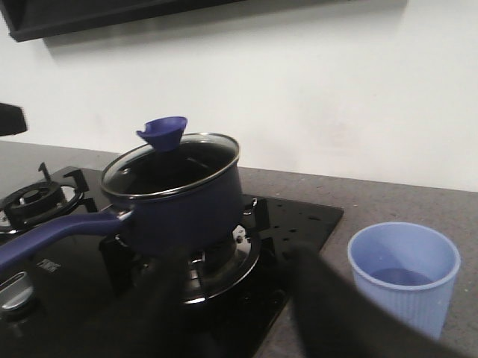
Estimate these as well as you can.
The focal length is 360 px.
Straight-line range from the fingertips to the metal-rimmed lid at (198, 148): 365 mm.
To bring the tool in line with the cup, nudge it right.
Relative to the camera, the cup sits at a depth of 335 mm.
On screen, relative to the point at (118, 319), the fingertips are higher.
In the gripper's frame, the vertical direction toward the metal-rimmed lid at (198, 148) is down.
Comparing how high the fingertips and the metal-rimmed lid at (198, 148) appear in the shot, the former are lower.
